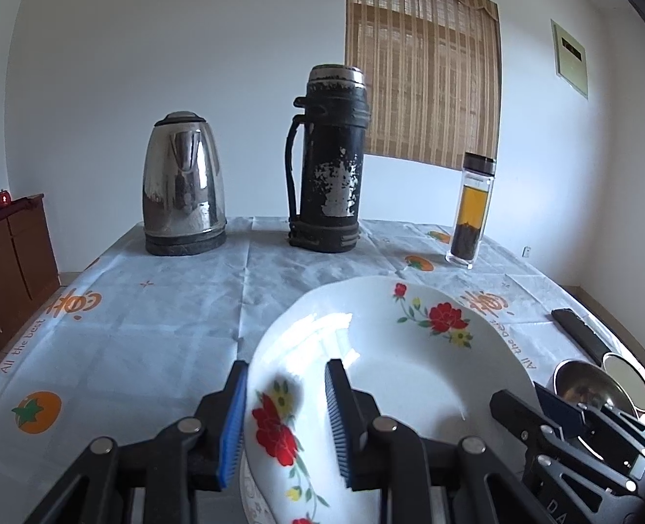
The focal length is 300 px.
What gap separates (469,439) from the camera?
0.065 meters

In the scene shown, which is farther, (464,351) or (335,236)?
(335,236)

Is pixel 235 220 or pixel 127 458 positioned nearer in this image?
pixel 127 458

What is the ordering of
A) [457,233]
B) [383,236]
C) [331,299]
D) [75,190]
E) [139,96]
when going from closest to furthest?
[331,299] < [457,233] < [383,236] < [139,96] < [75,190]

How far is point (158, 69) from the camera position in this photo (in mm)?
1307

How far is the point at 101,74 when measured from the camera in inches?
47.75

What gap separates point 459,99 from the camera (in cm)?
166.6

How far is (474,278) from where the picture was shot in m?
0.497

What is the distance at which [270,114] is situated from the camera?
1553 mm

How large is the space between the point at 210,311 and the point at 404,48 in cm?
198.7

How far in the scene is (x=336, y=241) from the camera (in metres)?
0.517

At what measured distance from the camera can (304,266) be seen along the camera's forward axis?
455 mm

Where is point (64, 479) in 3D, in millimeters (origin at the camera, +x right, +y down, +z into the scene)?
(-61, 51, 36)

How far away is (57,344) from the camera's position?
22.3 cm

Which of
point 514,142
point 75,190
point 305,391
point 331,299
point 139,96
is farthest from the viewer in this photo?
point 514,142

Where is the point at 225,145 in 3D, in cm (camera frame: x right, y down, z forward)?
(-54.3, -69.6, 158.4)

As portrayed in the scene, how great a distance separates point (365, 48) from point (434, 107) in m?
0.575

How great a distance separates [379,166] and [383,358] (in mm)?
1802

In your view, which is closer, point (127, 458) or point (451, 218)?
point (127, 458)

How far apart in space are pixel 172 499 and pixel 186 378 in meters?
0.213

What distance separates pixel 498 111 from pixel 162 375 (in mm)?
2404

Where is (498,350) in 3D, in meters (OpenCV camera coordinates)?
(0.111, 0.051, 0.156)

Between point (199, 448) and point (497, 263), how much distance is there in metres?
0.686
